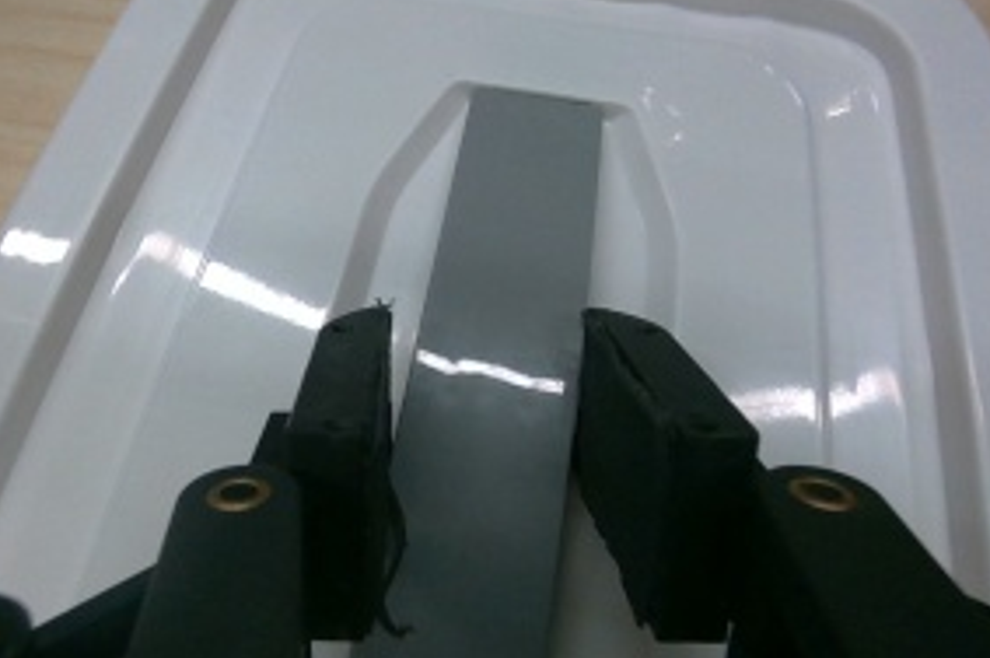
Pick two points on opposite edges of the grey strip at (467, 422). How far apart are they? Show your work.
True size ~ 2.1 cm
Endpoints: (404, 411), (569, 440)
Size in the image = sqrt((569 - 404)**2 + (440 - 411)**2) = 168 px
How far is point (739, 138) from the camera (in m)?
0.144
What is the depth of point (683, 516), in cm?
7.3
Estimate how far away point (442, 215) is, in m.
0.137
